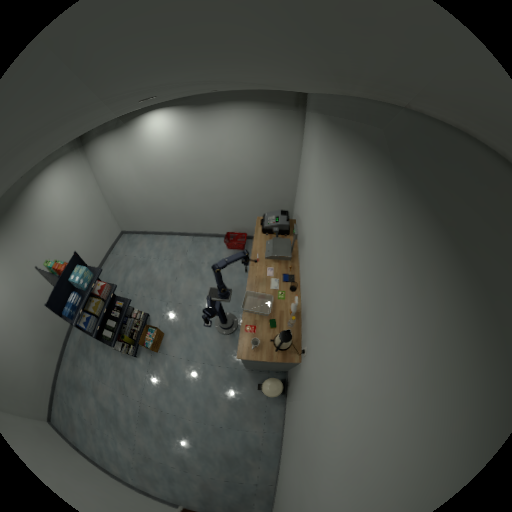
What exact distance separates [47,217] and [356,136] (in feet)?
14.206

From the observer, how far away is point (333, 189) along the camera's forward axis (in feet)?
3.636

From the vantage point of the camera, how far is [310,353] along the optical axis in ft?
4.314

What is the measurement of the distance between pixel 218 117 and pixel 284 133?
95.9 centimetres

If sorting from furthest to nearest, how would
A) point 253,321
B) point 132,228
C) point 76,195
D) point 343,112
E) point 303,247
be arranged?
point 132,228
point 76,195
point 303,247
point 253,321
point 343,112

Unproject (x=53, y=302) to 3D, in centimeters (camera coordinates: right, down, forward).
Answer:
(-226.9, 52.1, 116.0)

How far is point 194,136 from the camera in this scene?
2317mm

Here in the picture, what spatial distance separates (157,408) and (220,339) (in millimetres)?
1493

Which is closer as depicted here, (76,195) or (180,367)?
(180,367)

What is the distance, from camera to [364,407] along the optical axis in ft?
1.449

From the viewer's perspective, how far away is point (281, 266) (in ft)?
7.520

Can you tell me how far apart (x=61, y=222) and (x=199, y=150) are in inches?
118.16

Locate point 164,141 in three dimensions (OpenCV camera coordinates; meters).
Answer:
(-1.462, -1.830, 2.358)

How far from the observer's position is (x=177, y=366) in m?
2.235

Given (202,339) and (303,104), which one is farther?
(202,339)

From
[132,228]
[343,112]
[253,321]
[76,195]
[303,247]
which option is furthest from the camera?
[132,228]

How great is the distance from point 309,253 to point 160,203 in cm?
307.8

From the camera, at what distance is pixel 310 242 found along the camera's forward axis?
176.8 centimetres

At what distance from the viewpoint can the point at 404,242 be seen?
430mm

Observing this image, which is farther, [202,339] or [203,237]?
[203,237]

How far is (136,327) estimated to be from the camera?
7.952ft

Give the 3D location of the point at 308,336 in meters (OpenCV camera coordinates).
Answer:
(0.451, 0.692, 1.467)

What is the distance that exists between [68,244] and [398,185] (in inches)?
179.91
